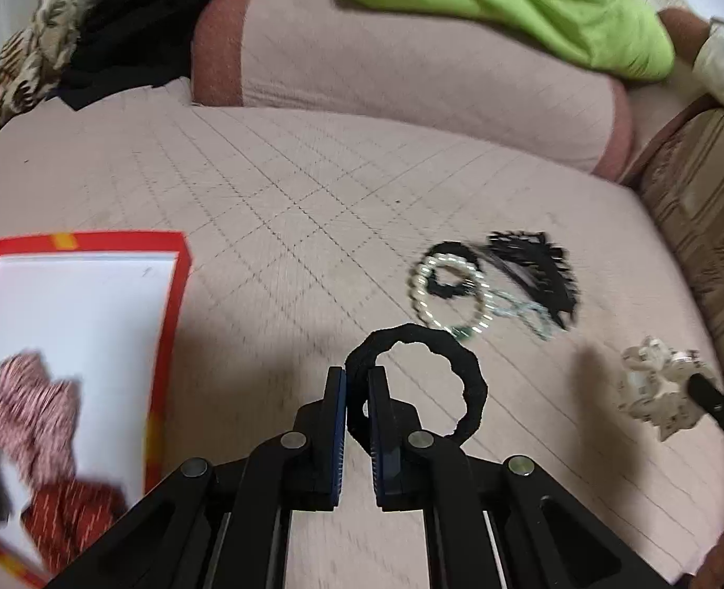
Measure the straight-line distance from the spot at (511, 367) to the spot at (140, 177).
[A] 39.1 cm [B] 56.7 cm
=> A
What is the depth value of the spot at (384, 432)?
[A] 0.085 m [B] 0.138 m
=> A
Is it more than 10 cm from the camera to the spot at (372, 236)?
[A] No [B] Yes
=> B
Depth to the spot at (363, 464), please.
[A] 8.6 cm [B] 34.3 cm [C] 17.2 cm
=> C
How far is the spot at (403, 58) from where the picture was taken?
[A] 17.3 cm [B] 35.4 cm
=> B
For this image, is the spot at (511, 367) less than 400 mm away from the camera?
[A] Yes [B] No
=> A
